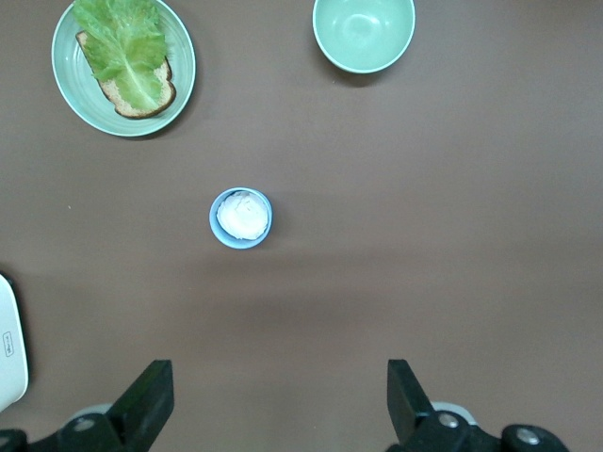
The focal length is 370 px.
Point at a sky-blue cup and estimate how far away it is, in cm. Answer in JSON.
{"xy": [239, 244], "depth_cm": 53.3}
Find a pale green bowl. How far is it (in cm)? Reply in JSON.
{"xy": [363, 35], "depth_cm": 51.5}
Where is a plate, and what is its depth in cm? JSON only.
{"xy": [80, 89], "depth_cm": 52.5}
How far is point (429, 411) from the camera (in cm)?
11.3
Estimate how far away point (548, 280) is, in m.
0.591
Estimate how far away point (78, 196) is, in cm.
56.2
